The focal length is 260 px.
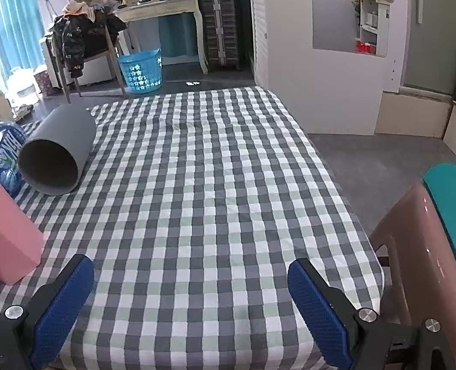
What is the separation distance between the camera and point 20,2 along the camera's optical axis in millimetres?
1815

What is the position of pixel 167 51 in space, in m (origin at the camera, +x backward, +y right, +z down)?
(-2.310, -0.554, -1.316)

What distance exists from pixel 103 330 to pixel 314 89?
1215 millimetres

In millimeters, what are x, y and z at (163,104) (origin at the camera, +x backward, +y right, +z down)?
(-379, -96, -122)

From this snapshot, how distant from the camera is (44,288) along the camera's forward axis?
0.070 meters

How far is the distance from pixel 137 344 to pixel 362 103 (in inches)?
52.90

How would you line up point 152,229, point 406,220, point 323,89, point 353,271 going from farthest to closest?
1. point 323,89
2. point 406,220
3. point 152,229
4. point 353,271

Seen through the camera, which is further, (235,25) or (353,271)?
(235,25)

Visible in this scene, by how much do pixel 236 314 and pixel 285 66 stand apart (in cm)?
110.8

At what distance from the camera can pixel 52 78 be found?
2.145 m

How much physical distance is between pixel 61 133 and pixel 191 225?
15.5 cm

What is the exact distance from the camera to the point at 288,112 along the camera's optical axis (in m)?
0.352

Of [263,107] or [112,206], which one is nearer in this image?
[112,206]

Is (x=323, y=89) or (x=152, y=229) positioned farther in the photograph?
(x=323, y=89)

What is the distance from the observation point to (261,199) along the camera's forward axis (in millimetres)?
223

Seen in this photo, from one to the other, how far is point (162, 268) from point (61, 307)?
107 millimetres

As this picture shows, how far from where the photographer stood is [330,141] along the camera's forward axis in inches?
48.11

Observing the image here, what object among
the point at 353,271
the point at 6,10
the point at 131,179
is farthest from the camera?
the point at 6,10

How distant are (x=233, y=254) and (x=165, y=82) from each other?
6.822ft

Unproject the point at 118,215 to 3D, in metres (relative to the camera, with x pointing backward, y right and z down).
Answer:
(-0.213, -0.094, 0.027)

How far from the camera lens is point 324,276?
16.4 cm

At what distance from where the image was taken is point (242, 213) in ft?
0.697

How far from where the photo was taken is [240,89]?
0.405 meters
